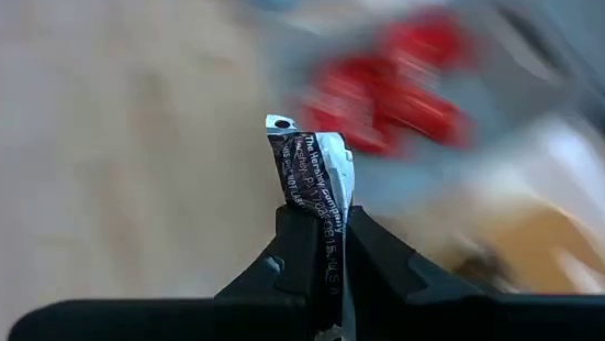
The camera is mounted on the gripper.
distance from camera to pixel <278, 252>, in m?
0.075 m
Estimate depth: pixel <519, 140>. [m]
0.298 m
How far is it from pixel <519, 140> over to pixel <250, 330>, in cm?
32.5 cm
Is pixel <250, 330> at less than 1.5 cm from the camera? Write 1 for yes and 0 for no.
0
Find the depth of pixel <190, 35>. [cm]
31.0 cm
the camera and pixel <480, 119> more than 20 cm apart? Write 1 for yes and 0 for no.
1
